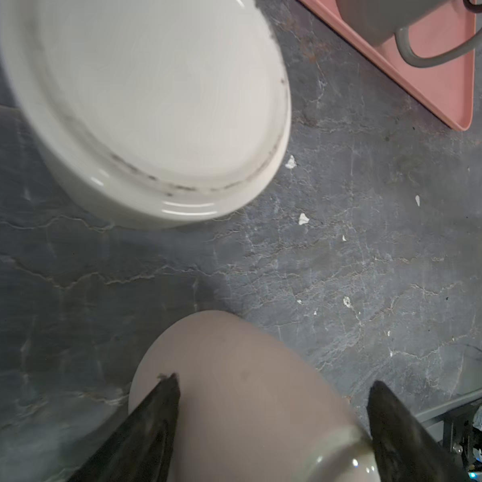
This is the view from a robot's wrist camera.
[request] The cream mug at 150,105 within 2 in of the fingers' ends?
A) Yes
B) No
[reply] B) No
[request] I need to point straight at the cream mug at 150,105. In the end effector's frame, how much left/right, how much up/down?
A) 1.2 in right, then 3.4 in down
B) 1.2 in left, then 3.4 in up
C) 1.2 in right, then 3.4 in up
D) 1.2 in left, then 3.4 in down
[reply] B) 1.2 in left, then 3.4 in up
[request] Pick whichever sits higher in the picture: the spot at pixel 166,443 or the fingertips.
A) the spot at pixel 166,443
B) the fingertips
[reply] B) the fingertips
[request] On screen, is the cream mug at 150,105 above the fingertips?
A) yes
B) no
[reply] A) yes
